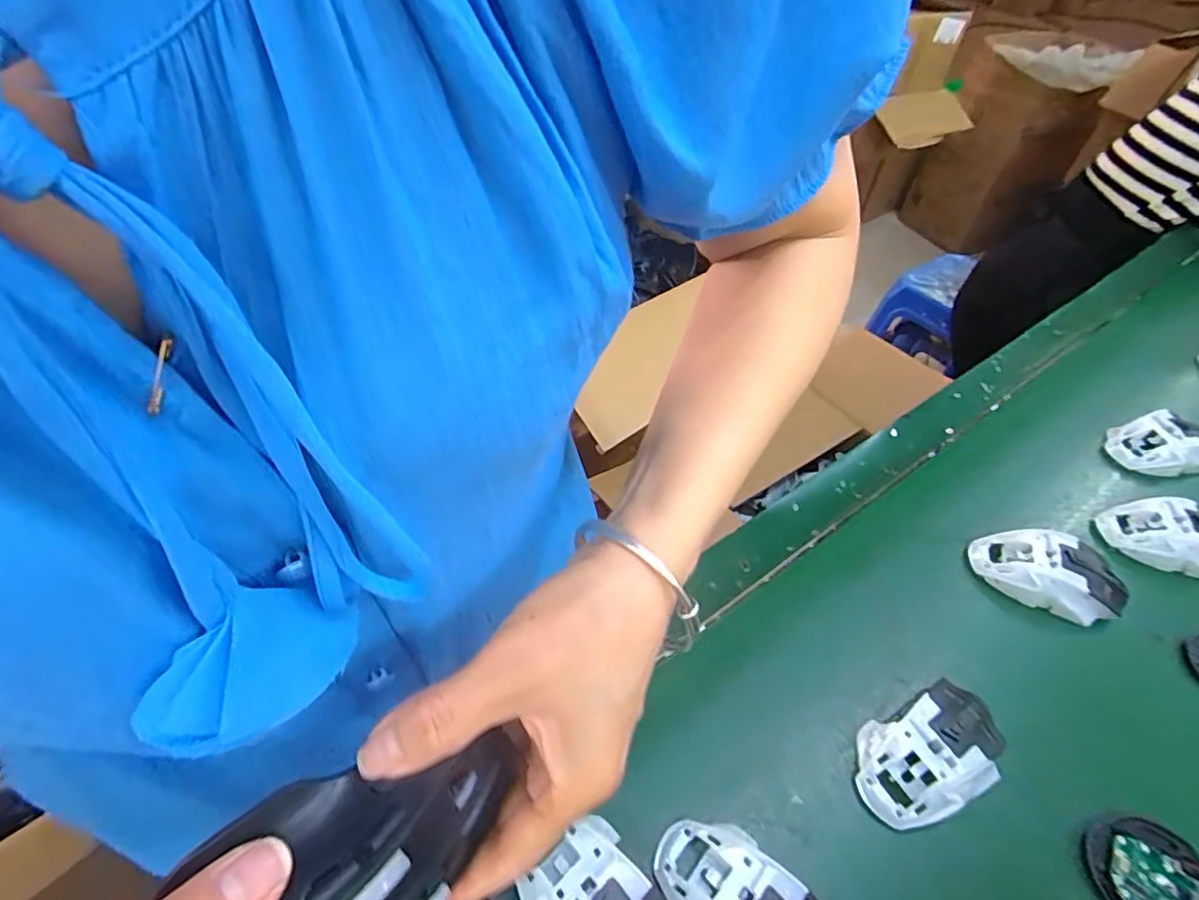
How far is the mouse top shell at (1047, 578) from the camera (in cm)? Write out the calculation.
Opposite edges: (970, 543), (1127, 601)
Actual size ≈ 14.4 cm
Apparent size = √((1127 - 970)² + (601 - 543)²) = 167 px
Focal length ≈ 590 px
Depth = focal length · actual size / apparent size = 590 · 14.4 / 167 = 50.9 cm
